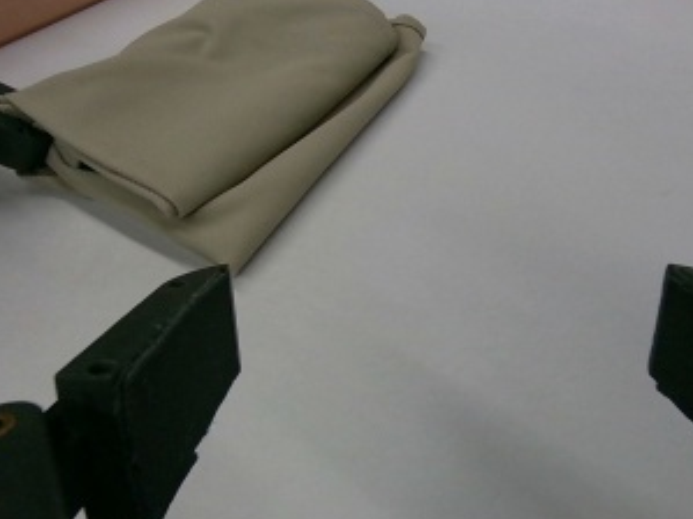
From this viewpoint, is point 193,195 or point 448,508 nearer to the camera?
point 448,508

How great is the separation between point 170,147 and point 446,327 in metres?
0.140

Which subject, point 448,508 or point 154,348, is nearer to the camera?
point 154,348

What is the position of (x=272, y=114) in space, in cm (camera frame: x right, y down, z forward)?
(-3.3, -6.6, 23.2)

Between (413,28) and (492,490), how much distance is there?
0.248 meters

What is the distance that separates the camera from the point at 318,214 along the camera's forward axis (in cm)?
21.8

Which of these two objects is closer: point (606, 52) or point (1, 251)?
point (1, 251)

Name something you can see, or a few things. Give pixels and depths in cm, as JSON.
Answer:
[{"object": "cloth", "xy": [221, 105], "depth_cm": 23.7}]

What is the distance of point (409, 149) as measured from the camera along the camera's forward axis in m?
0.237

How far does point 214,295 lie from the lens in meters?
0.088

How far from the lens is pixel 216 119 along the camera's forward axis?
231mm

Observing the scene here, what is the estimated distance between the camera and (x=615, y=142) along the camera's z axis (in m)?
0.218

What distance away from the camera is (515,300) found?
17.4 cm

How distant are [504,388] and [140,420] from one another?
0.117 meters

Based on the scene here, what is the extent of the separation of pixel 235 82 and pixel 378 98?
7.0 centimetres

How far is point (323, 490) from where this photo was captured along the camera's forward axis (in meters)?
0.145

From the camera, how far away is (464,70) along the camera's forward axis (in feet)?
0.897

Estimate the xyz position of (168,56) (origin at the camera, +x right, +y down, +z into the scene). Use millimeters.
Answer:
(-86, -99, 255)
